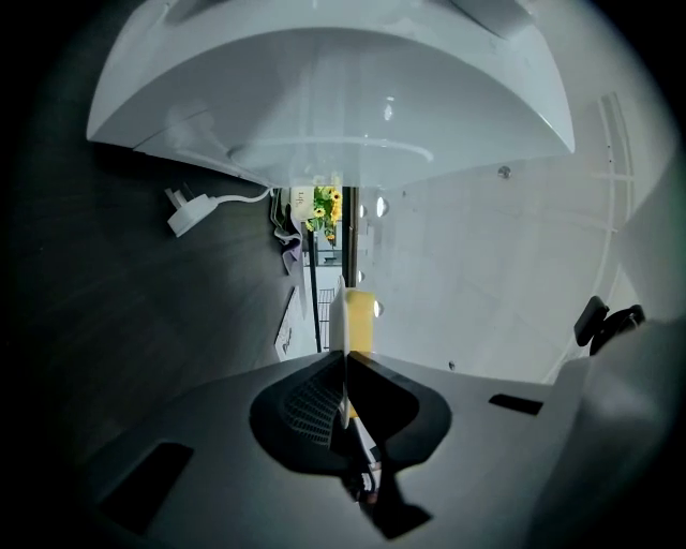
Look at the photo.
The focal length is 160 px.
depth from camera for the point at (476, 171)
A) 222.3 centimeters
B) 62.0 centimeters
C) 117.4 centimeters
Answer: A) 222.3 centimeters
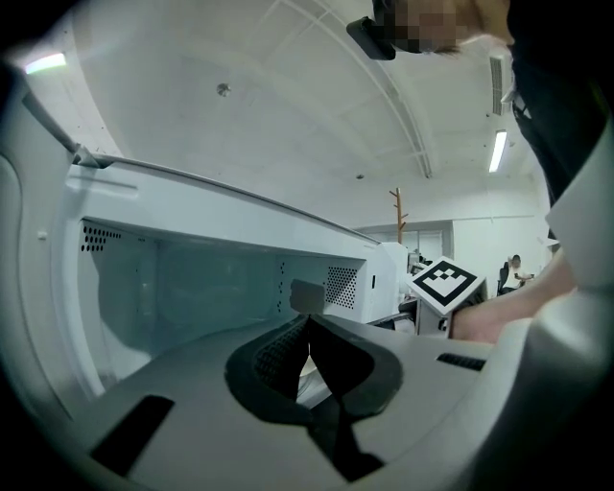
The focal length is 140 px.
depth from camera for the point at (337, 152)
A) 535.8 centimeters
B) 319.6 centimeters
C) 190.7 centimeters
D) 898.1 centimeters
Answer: B) 319.6 centimeters
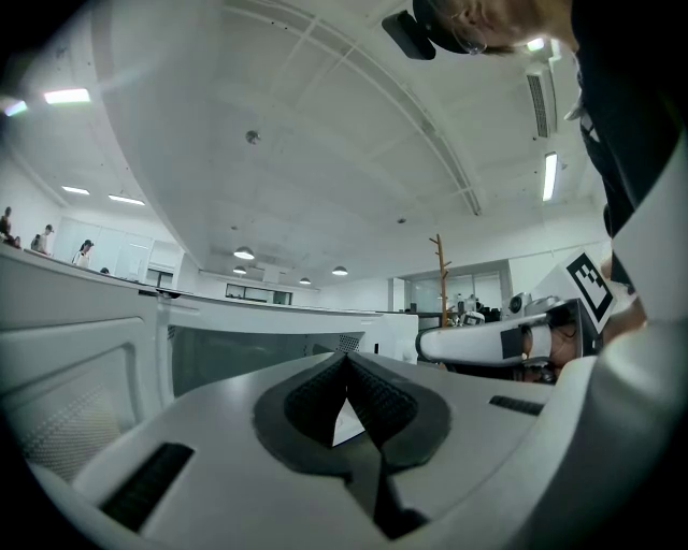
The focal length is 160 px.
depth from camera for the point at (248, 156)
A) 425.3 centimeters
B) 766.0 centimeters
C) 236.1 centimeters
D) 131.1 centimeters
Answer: C) 236.1 centimeters
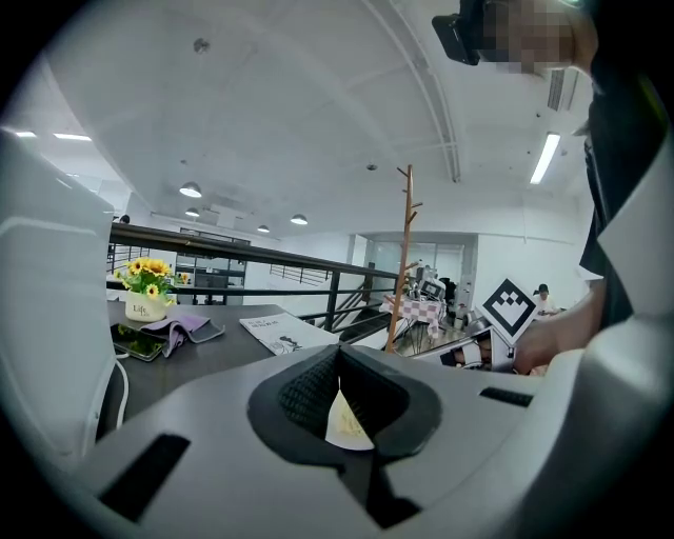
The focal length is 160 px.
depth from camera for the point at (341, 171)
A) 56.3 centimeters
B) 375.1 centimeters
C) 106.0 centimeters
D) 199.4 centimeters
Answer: B) 375.1 centimeters
